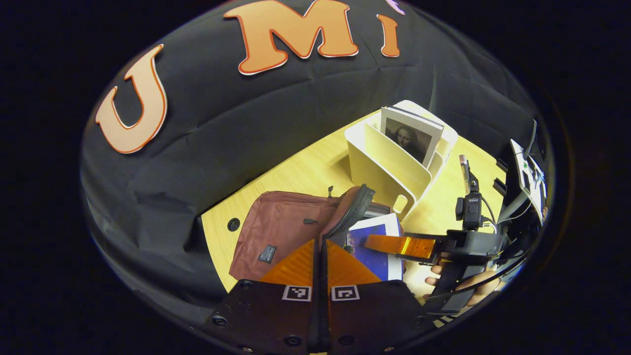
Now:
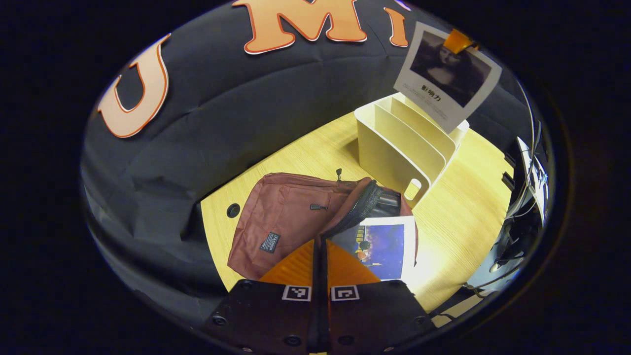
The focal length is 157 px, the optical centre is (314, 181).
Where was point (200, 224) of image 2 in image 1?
[202, 236]
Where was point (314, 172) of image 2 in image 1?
[309, 188]
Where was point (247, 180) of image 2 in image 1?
[246, 197]
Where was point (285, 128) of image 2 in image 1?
[280, 146]
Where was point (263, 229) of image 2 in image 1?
[262, 242]
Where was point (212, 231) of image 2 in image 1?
[214, 243]
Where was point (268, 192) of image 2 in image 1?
[266, 208]
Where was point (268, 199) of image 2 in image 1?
[265, 215]
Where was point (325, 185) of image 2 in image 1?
[317, 201]
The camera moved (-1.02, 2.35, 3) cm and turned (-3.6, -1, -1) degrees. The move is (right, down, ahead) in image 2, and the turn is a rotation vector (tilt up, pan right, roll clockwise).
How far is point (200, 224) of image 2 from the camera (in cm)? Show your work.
Same point in image 1: (202, 236)
Lens distortion: too large to triangulate
Estimated depth ≈ 45.9 cm
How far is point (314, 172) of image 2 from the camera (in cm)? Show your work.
Same point in image 1: (309, 188)
Lens distortion: small
Without the rotation = (309, 188) rotated by (3.6, 1, 1) degrees = (312, 178)
Disparity in y = 178 - 172 = 6 px, too small to triangulate
Estimated depth ≈ 47.8 cm
